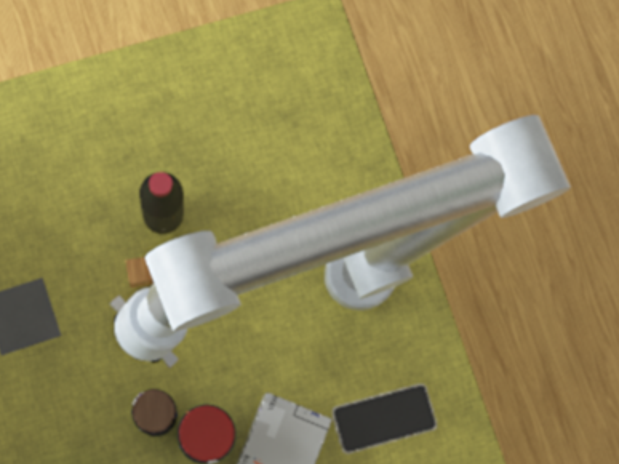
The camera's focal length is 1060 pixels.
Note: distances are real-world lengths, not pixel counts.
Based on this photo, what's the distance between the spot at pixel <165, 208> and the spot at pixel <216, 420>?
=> About 0.29 m.
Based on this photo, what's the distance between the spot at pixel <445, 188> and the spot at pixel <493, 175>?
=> About 0.05 m.
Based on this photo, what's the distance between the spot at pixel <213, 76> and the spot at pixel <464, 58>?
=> About 1.02 m.
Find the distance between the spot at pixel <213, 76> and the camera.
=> About 1.61 m.
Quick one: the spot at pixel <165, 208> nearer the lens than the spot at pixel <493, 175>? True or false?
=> False.
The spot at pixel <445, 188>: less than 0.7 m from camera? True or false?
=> False.
